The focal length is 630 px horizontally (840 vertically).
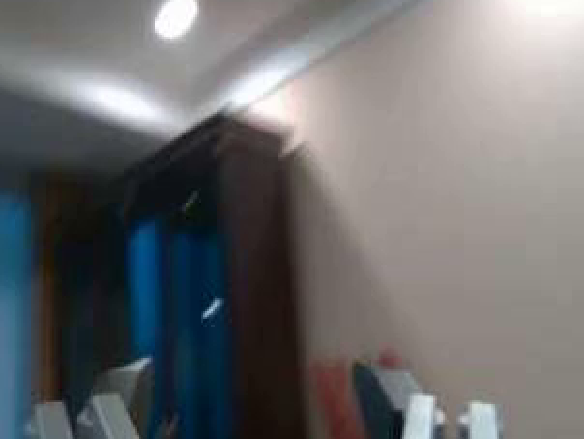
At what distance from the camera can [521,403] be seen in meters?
2.208

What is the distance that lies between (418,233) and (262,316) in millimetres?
687

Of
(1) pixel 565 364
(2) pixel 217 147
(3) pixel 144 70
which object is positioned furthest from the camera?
(3) pixel 144 70

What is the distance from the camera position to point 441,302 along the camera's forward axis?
2.435 metres

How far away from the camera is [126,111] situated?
319.0 cm

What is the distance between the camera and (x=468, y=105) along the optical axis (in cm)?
245.8

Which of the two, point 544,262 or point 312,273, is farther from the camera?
point 312,273

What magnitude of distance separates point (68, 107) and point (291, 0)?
1.149 metres

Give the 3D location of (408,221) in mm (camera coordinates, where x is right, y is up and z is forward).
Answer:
(455, -3, 2565)

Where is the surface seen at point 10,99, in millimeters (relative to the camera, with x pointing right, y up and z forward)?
(-1338, 426, 2826)

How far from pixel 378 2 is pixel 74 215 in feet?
6.274

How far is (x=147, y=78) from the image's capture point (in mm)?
3310

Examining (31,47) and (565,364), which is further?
(31,47)

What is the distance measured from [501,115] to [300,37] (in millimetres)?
1059

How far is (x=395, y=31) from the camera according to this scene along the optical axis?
2713 millimetres

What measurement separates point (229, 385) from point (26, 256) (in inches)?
61.84

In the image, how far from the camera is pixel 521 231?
7.468 ft

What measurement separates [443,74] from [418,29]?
0.199 meters

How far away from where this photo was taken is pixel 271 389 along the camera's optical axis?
103.69 inches

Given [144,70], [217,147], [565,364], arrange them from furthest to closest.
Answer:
[144,70] → [217,147] → [565,364]

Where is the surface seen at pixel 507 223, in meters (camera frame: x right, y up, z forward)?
(0.750, -0.007, 2.309)

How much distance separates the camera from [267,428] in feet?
8.465

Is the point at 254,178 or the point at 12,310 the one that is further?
the point at 12,310
